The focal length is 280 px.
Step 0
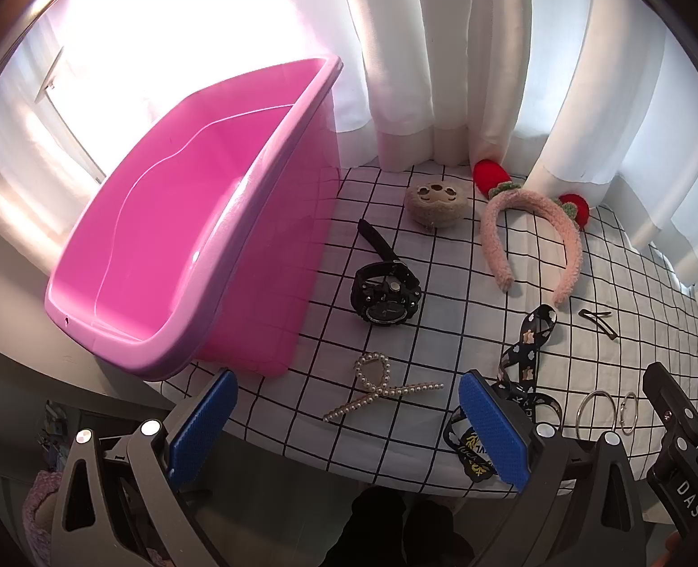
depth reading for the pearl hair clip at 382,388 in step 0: 24.7 cm.
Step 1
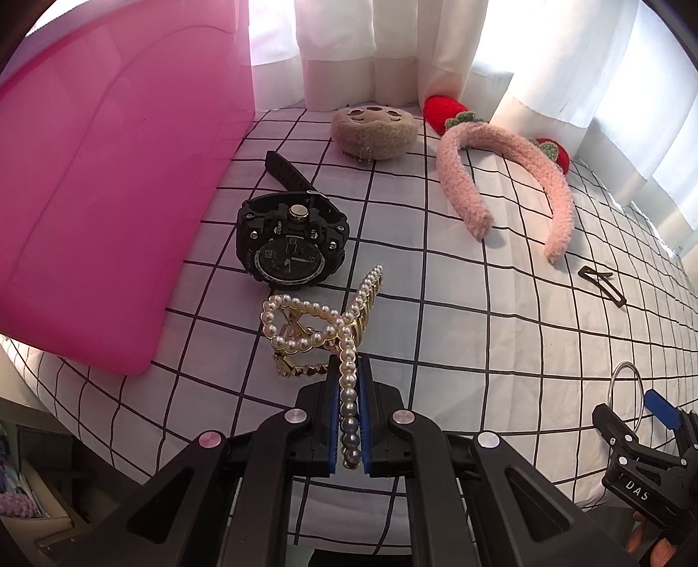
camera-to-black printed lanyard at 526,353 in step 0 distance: 23.3 cm.
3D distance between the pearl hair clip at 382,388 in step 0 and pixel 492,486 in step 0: 15.9 cm.
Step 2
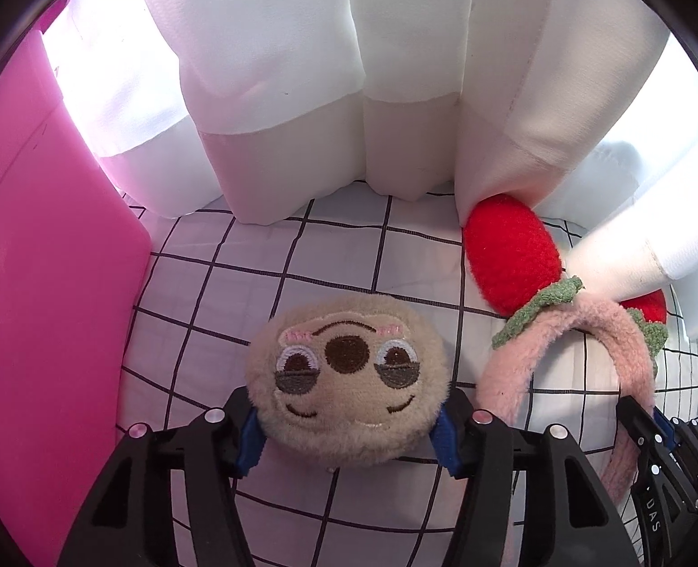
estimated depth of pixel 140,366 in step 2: 12.4 cm.
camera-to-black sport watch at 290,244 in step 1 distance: 14.3 cm.
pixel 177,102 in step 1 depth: 11.8 cm.
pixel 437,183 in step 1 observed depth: 22.4 cm.
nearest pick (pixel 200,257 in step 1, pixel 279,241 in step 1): Pixel 279,241 in step 1.
